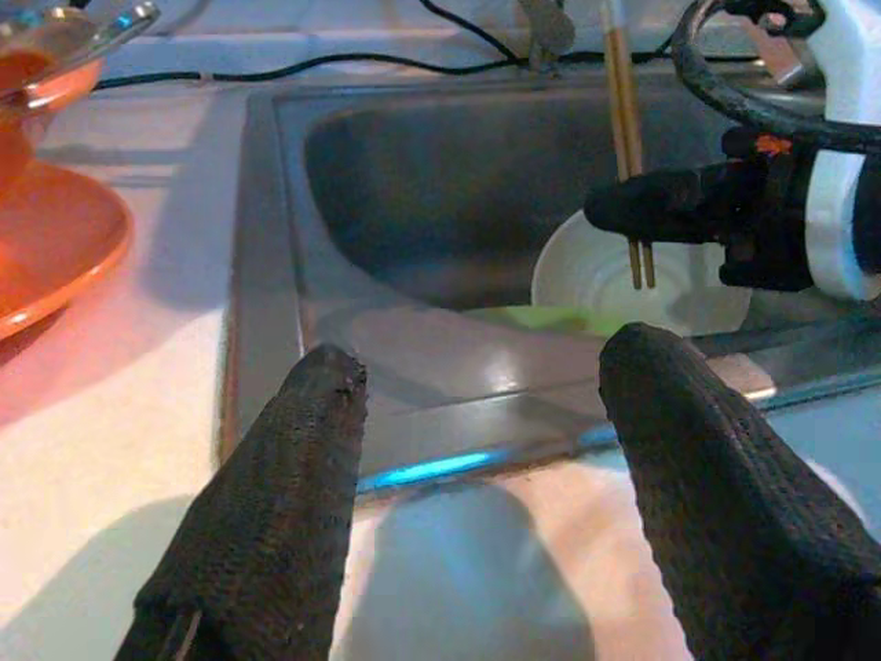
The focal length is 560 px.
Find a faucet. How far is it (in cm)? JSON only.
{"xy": [552, 28], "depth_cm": 46.7}
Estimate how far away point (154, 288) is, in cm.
19.9
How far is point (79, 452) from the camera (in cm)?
13.6
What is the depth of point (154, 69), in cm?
46.6
